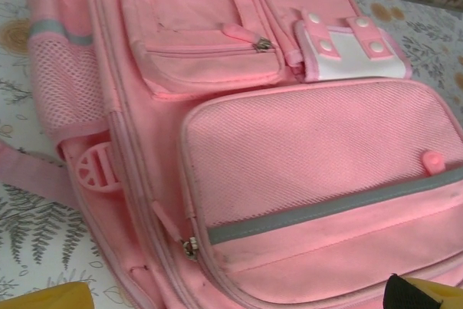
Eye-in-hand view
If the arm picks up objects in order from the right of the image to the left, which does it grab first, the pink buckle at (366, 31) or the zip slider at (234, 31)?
The pink buckle
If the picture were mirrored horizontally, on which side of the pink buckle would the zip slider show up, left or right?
Right
